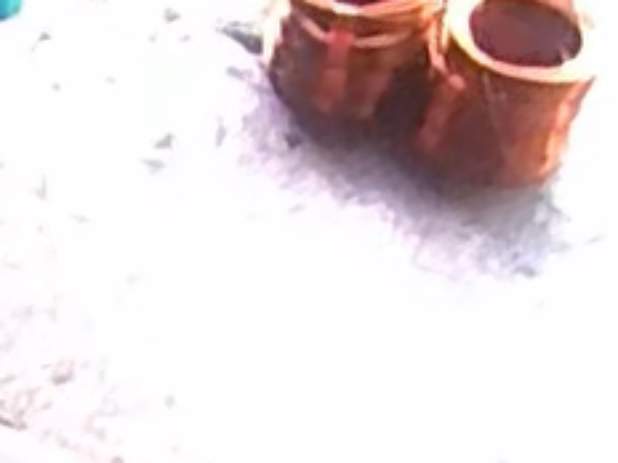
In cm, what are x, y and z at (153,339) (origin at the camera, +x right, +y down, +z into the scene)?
(-4.3, 2.9, 43.4)

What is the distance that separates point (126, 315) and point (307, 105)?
0.373ft

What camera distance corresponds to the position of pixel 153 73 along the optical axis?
52.6 cm

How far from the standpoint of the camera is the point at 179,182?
0.488m

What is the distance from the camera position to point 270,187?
0.491 metres

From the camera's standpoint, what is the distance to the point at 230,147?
50.0 centimetres

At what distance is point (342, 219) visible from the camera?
486 millimetres

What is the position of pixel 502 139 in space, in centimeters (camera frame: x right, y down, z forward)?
(5.9, -2.8, 50.1)

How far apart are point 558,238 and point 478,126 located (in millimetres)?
43

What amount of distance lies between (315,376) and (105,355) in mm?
57

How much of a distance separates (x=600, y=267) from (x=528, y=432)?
72 millimetres

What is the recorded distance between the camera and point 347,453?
16.19 inches

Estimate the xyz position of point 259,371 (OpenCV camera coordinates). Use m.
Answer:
(-0.013, 0.038, 0.430)

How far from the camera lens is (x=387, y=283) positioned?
466 millimetres

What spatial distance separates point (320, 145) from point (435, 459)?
0.131 metres

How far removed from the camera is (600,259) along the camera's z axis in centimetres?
48.2

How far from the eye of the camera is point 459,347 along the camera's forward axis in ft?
1.471
